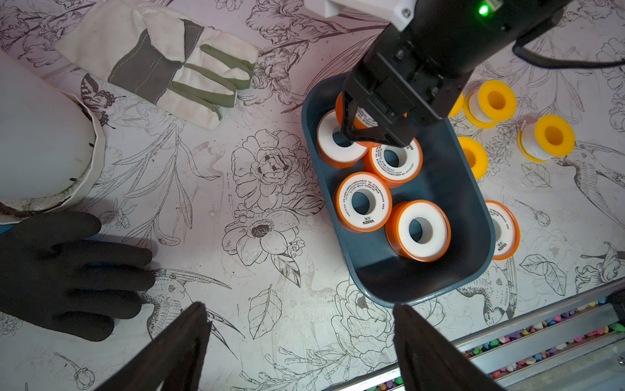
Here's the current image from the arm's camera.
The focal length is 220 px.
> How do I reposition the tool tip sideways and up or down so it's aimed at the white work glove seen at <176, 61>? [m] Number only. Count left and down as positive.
(+0.180, -0.102)
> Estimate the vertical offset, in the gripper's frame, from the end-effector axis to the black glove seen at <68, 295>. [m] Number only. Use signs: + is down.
+0.114
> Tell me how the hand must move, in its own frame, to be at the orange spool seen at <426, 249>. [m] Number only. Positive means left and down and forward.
(-0.150, +0.089, +0.145)
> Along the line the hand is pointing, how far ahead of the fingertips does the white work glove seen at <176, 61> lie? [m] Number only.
0.298
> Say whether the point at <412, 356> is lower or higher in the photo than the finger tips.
lower
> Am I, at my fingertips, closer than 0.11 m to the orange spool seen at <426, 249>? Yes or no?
no
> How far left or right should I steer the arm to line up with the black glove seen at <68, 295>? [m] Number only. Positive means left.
+0.255
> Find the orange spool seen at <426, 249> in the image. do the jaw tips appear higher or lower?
lower
